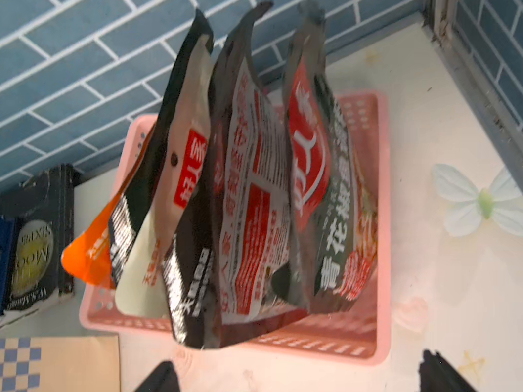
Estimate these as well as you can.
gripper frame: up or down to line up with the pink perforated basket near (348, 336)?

down

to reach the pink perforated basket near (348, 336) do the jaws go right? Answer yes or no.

Yes

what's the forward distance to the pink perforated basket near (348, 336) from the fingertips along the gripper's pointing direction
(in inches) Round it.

8

